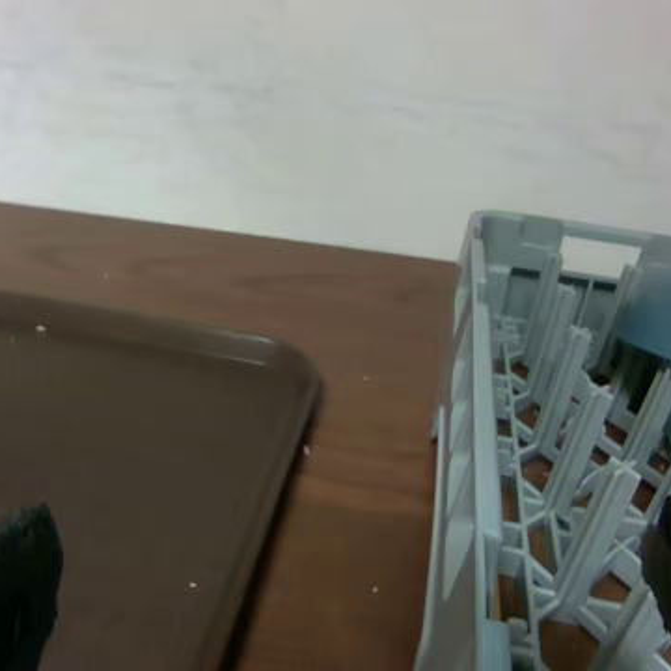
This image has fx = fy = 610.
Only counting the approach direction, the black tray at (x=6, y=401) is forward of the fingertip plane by 10 inches.
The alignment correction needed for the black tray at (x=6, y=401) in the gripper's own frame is 8 inches left and 5 inches down.
